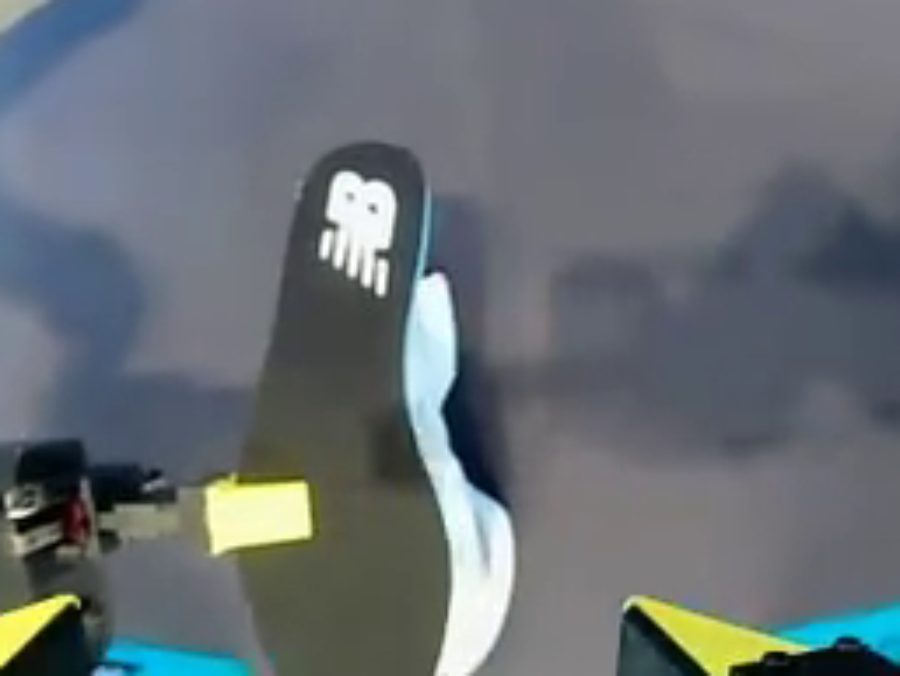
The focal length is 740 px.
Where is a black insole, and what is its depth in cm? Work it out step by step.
Location: (348, 604)
Endpoints: (246, 439), (411, 439)
Apparent size = 411 - 246 = 165 px
Real size ≈ 6.8 cm
Distance from the camera = focal length · real size / apparent size = 740 · 6.8 / 165 = 30.5 cm
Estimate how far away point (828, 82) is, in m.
0.40
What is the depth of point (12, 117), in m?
0.68
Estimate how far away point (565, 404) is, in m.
0.48
